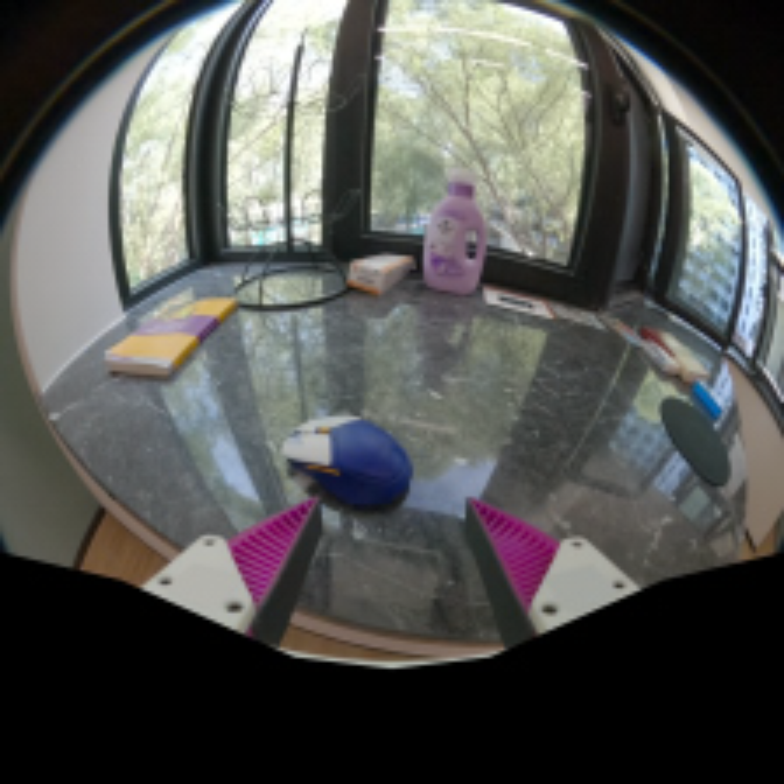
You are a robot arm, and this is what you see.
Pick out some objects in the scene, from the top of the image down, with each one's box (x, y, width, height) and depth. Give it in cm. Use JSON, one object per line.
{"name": "black wire stand", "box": [234, 35, 126, 277], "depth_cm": 56.3}
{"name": "purple detergent bottle", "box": [424, 172, 62, 122], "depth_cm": 52.4}
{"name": "small white orange box", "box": [346, 256, 67, 38], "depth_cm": 55.9}
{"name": "white paper card", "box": [483, 287, 70, 31], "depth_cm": 62.6}
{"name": "blue plastic object", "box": [290, 420, 123, 88], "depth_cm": 21.8}

